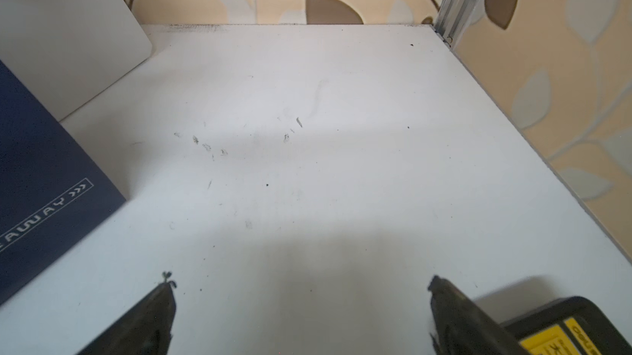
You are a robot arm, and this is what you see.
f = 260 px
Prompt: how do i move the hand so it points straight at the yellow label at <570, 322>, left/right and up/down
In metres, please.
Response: right 0.143 metres and down 0.049 metres

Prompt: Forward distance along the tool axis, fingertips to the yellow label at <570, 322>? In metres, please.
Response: approx. 0.022 metres

